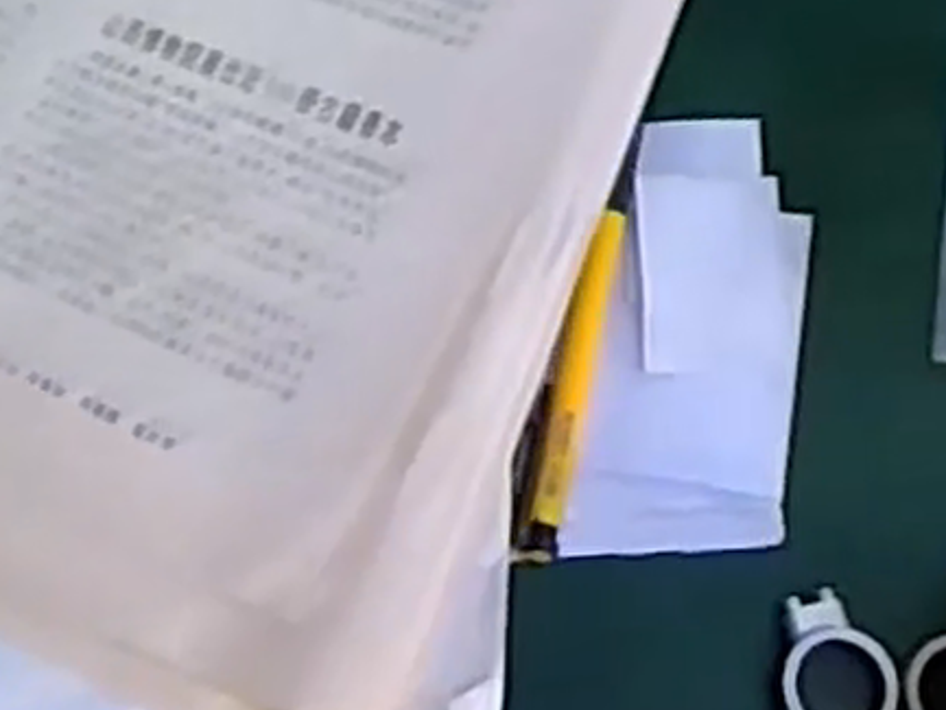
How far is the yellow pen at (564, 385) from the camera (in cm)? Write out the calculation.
Edge pixels: (609, 209), (528, 561)
Physical size parallel to the image plane ≈ 9.0 cm
Size in the image = √((609 - 528)² + (561 - 209)²) = 361 px
Focal length ≈ 1640 px
Depth = focal length × physical size / size in the image = 1640 × 9.0 / 361 = 40.9 cm
